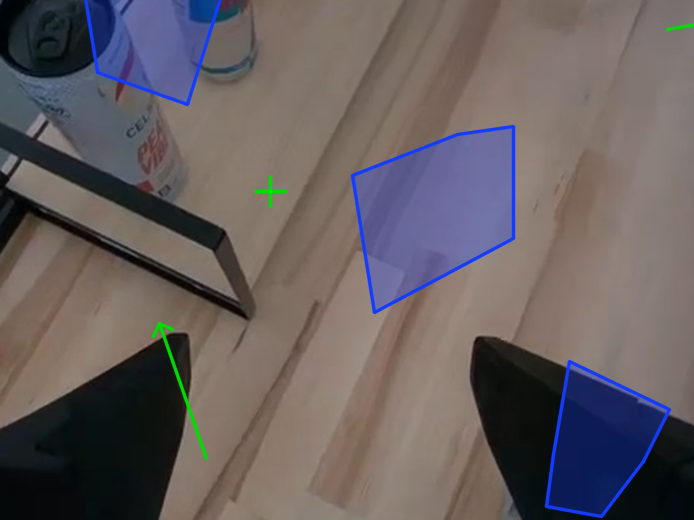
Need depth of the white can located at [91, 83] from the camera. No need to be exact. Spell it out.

twenty-three centimetres

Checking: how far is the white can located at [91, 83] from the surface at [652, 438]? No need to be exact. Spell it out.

twenty-four centimetres

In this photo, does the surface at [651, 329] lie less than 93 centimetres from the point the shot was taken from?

yes

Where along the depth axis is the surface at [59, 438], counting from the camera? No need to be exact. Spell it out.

six centimetres

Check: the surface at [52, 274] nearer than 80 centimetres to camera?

yes

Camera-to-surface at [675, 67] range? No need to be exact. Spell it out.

forty-nine centimetres

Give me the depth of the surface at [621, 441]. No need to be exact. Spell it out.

seven centimetres

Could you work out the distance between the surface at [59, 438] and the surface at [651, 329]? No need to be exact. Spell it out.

forty-five centimetres

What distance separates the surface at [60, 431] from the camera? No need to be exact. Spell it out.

six centimetres

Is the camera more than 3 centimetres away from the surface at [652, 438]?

yes

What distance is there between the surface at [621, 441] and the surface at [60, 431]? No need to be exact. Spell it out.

seven centimetres

